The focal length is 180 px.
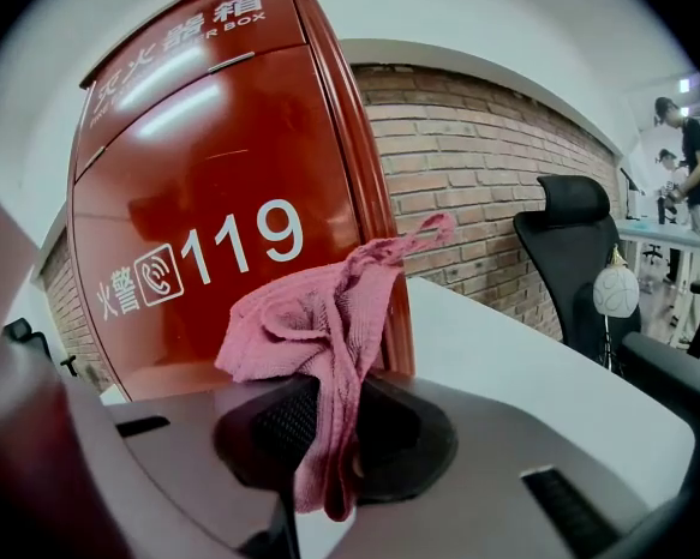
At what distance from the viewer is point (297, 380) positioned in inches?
3.31

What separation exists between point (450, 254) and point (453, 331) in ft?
1.132

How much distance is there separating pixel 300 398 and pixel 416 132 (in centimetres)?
66.6

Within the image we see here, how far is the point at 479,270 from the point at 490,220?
179 mm

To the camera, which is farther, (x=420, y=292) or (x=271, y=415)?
(x=420, y=292)

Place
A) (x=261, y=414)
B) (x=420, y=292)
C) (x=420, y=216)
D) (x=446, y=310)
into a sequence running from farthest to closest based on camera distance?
(x=420, y=216), (x=420, y=292), (x=446, y=310), (x=261, y=414)

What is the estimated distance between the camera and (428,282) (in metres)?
0.474

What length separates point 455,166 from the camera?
0.481 m

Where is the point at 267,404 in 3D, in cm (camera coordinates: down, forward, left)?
(5.0, 6.0, 3.2)

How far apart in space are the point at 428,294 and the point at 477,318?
145 mm

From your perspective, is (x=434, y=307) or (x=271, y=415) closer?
(x=271, y=415)

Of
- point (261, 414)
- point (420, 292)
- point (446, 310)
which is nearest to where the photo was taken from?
point (261, 414)

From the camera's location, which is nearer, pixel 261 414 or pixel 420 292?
pixel 261 414

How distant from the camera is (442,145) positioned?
0.465 metres

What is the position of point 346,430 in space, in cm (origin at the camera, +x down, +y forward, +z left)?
(8.3, 8.4, 0.1)

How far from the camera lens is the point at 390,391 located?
0.248 feet

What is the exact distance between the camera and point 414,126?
444 millimetres

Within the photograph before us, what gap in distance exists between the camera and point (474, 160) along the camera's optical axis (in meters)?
0.483

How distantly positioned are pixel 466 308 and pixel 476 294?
0.350 metres

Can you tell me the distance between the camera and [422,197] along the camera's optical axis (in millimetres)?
488

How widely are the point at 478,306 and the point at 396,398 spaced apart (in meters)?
0.313

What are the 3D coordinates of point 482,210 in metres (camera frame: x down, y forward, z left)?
(-0.228, 0.517, -0.444)

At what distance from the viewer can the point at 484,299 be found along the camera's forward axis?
579 millimetres
